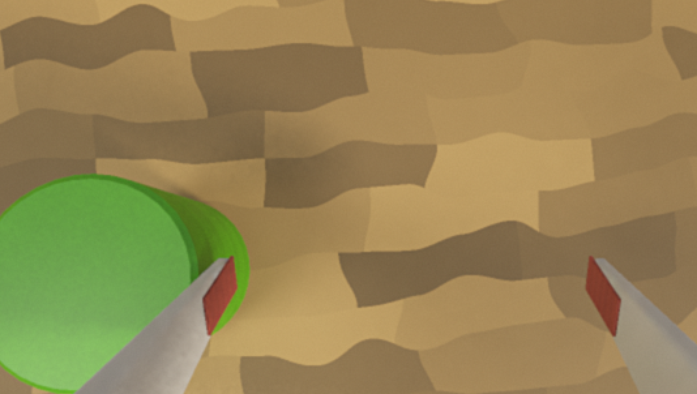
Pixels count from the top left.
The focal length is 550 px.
What's the camera depth reading for the cylinder at [90, 273]? A rough figure will do.

approximately 10 cm

How far is the point at [172, 46] from where the picture was taken? A rough figure will do.

approximately 16 cm

Calculate the distance from the point at [346, 146] to the cylinder at [90, 273]. A rough figure will do.

approximately 7 cm

How far from the point at [674, 210] is the point at [172, 46]? A rough figure will do.

approximately 15 cm

So how far away from us is the point at [666, 76] in this picture? A rough figure will do.

approximately 15 cm

What's the z-distance of the point at [387, 307] from the camera? A rough figure will do.

approximately 15 cm

Estimate how far from the lens the point at [125, 28] is. A rough figure will do.

approximately 16 cm

